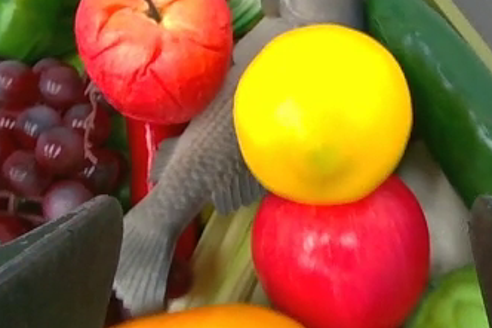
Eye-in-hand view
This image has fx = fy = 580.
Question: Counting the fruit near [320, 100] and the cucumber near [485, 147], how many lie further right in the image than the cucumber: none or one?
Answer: None

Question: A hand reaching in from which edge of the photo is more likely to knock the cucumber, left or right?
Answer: Right

